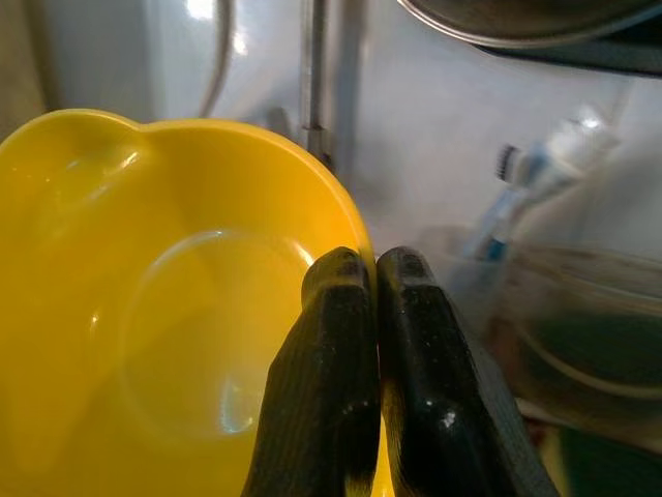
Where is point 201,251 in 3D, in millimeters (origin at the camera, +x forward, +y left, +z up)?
(159, 49, -3)

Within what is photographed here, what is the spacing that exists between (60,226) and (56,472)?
84 millimetres

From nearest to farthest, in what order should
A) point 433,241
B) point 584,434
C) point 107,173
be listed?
point 107,173 < point 584,434 < point 433,241

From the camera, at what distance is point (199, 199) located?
0.495ft

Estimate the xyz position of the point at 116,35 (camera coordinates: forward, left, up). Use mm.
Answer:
(384, 198, 191)

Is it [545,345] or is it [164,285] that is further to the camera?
[545,345]

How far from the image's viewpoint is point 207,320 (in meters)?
0.155

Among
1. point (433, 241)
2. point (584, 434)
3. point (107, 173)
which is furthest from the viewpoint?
point (433, 241)

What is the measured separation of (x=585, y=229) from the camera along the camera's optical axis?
323 millimetres

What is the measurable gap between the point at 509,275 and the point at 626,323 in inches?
2.83

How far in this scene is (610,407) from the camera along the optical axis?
0.771ft

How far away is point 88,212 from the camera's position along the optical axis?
0.502ft

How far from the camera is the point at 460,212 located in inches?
13.72

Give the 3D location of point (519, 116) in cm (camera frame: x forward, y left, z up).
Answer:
(31.0, -14.1, 9.4)

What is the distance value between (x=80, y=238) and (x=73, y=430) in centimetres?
6.8

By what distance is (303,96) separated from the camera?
32.4cm

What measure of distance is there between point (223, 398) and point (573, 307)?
0.672 ft

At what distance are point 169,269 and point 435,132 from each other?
246mm

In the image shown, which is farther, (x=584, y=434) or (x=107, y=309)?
(x=584, y=434)

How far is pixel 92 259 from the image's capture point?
157 millimetres

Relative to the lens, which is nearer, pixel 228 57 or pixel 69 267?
pixel 69 267

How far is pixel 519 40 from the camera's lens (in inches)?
10.28

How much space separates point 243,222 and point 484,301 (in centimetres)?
21.8
